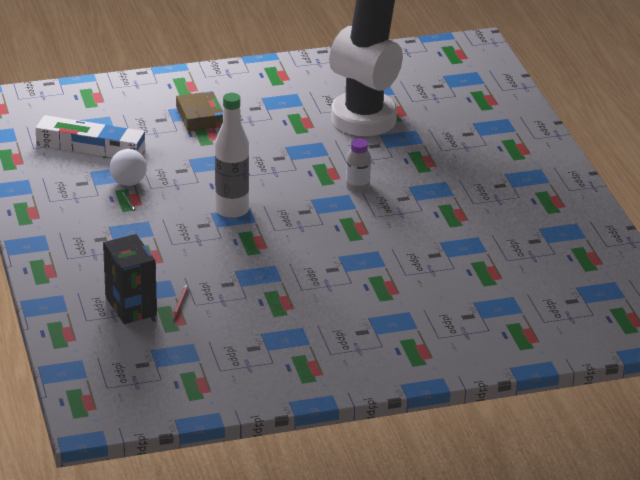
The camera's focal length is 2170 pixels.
- From this vantage point, how far off is the box at column 130, row 278, in meters?
- The box at column 130, row 278 sits about 3.54m away.
- Give me the range from the camera to the ball at column 128, row 167. Use meters.
- Around 3.89m.
- How far is the bottle at column 358, row 166 from the ball at column 128, row 167, in meters?
- It comes to 0.41m.
- how far apart pixel column 296, row 84 and the box at column 130, row 278
Use meters.
- The distance is about 0.84m.
- Tell me how far into the scene the bottle at column 358, row 166 sits, measured from the camera. Use meters.
- Approximately 3.90m.
- So is pixel column 296, row 84 further from the camera than 2m, would you say? Yes or no?
- Yes.
- is pixel column 233, row 132 closer than 7m to the camera
Yes or no?
- Yes.
